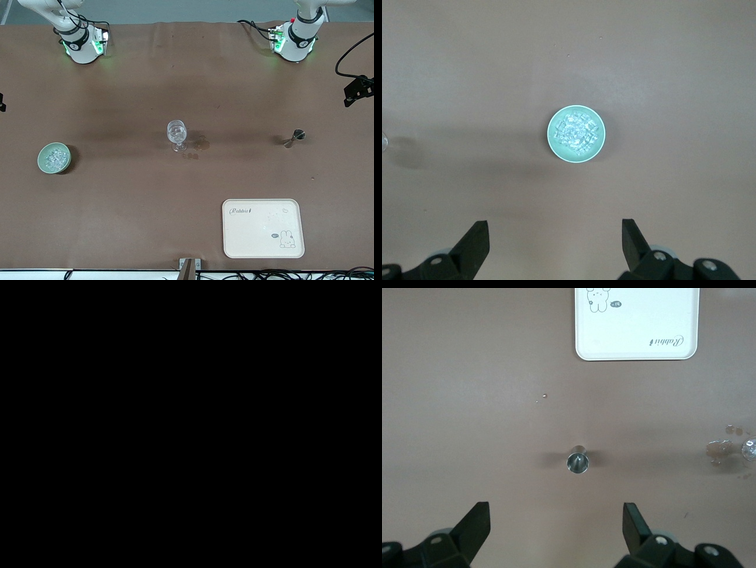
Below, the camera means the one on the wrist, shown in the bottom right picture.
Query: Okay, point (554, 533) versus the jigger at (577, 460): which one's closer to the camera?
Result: the jigger at (577, 460)
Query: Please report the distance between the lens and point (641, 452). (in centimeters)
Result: about 60.7 cm
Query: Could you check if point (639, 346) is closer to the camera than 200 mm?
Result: no
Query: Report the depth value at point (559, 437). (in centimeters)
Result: about 60.3 cm
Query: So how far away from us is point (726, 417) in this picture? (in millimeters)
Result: about 595 mm
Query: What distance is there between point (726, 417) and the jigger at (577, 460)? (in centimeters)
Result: about 42.1 cm
